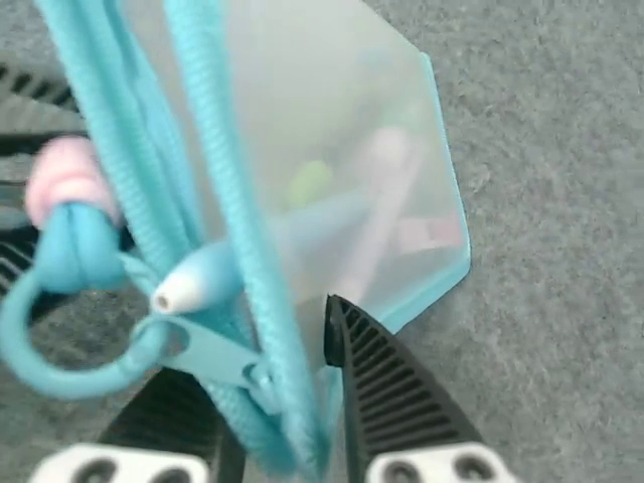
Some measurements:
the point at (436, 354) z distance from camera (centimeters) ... 23
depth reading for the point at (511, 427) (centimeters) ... 24
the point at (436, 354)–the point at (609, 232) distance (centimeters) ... 13
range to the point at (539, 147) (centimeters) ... 27
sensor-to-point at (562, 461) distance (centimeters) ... 24
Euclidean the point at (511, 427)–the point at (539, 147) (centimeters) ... 16
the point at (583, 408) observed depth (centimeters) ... 25
